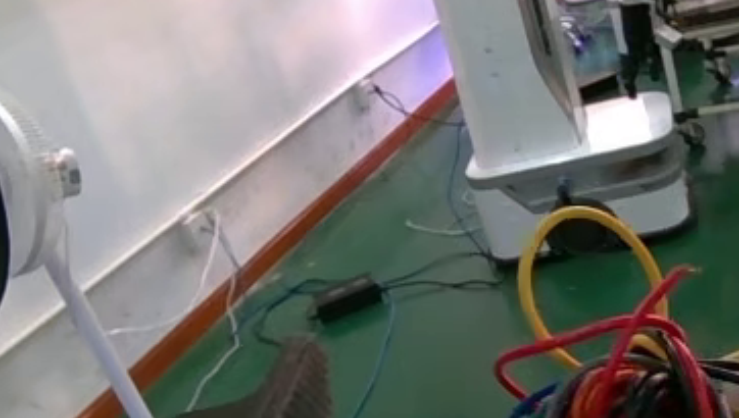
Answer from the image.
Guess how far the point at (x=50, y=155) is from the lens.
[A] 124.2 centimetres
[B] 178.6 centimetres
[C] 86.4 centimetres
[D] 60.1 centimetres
B
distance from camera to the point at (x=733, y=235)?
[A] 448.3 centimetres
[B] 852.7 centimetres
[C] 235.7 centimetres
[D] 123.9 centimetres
C
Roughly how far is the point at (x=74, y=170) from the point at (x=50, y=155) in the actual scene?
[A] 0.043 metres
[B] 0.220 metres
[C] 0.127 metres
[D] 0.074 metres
D
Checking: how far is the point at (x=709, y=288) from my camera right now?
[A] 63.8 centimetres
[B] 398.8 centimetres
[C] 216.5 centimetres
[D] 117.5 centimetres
C
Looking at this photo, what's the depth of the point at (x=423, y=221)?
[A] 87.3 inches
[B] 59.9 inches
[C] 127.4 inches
C
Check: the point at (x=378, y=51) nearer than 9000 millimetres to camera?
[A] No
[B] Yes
B
